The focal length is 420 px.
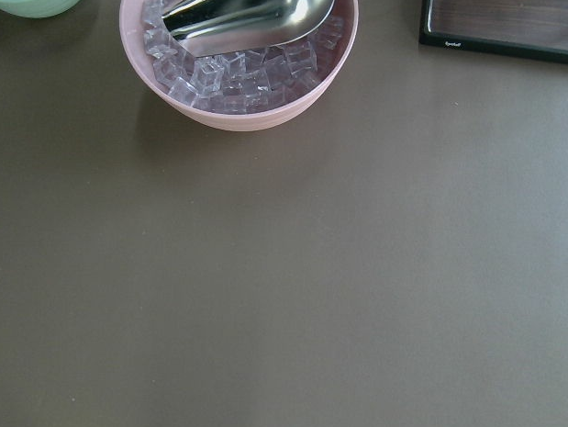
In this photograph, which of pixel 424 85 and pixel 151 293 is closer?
pixel 151 293

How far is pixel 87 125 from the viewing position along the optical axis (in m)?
0.43

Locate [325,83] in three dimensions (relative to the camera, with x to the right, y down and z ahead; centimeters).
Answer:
(3.3, -10.3, 33.4)

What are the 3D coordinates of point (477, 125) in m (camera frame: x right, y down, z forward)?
(0.194, -0.088, 0.424)

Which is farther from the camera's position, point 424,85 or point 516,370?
point 424,85

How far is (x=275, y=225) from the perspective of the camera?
0.40 metres

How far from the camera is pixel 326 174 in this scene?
414mm

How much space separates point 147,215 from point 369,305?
22.4cm

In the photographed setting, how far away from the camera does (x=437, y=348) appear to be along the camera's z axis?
375 mm

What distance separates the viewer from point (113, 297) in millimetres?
388

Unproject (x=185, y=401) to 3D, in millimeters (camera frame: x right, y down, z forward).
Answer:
(-85, 162, 367)

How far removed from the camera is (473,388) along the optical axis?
0.37 m

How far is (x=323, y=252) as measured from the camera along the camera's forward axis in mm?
396

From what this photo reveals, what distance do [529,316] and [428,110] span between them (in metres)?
0.21

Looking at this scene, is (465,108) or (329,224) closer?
(329,224)

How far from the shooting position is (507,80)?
1.429 feet

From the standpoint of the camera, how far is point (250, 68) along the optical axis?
0.37 meters

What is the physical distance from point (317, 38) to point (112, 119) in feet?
0.72

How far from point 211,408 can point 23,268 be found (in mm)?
217

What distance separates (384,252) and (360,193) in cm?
6.1

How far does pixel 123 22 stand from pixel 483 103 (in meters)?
0.35
